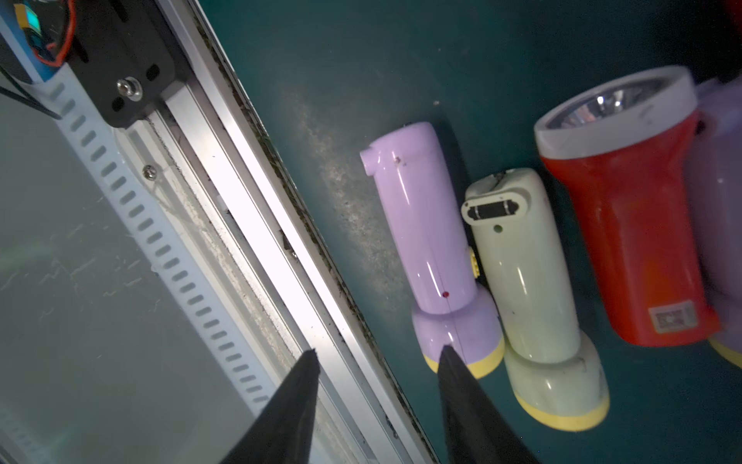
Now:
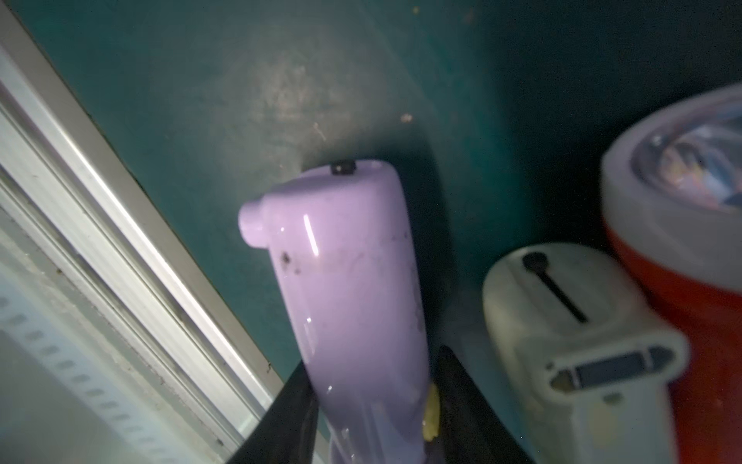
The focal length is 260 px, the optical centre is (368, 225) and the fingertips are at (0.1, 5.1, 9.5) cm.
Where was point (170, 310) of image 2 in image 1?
[278, 241]
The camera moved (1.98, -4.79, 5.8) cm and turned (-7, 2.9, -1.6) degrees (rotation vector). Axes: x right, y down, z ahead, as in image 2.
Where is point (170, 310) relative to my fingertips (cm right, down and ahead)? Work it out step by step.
In image 1: (278, 241)
Lens distortion: small
With the camera's turn undone = (278, 241) rotated by (7, -2.9, 1.6) degrees = (263, 206)
Parallax in y = 206 - 310 = -104 px
Pixels from centre = 206 - 225 = -19 px
Depth = (focal length * move down - pixels from centre * move ahead) / parallax = (260 * (-4.79) - (-19) * 5.8) / (-104) = (-1245.4 - (-110.2)) / (-104) = -1135.2 / (-104) = 10.9 cm
Right of the camera: about -8.3 cm
Down from the camera: about 3.4 cm
Offset = (right, down, depth) - fingertips = (-8.3, 3.4, 10.9) - (0.1, 5.1, 9.5) = (-8.4, -1.7, 1.4) cm
Is that point where the fingertips would close? no
